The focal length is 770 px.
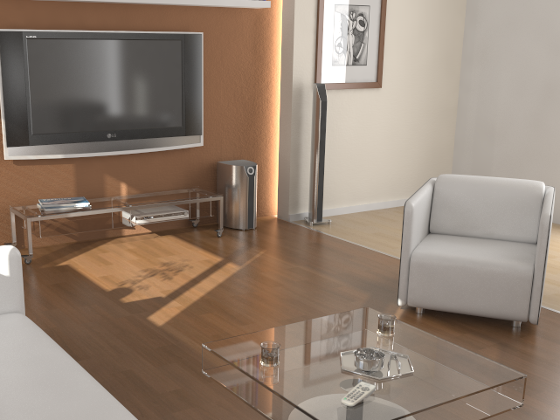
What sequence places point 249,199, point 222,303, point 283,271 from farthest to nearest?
point 249,199 → point 283,271 → point 222,303

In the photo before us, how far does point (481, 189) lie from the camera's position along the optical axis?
15.6ft

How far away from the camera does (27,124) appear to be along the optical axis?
5.40 m

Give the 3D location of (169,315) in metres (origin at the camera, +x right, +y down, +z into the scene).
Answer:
(-0.62, 0.60, 4.32)

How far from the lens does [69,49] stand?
5479 millimetres

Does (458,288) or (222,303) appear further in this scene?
(222,303)

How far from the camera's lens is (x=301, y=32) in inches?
252

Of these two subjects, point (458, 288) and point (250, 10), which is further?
point (250, 10)

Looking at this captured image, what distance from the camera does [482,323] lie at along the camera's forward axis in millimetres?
4343

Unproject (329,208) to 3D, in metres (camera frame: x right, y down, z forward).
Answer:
(0.44, -0.01, 6.94)

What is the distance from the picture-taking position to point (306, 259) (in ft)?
18.1

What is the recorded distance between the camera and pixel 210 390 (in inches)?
134

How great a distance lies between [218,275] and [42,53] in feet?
6.50

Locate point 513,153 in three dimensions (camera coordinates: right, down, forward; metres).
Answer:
(2.10, -0.51, 7.15)

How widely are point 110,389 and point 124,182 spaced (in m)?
2.87

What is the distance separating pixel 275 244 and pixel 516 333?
2.19m

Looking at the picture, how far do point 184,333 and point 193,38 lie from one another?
279 cm

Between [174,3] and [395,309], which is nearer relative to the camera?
[395,309]

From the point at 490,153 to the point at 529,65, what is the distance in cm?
87

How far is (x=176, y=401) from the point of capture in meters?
3.28

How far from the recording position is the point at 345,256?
564 centimetres

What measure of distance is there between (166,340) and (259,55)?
3.24m

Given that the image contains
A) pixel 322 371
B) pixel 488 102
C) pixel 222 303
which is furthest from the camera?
pixel 488 102
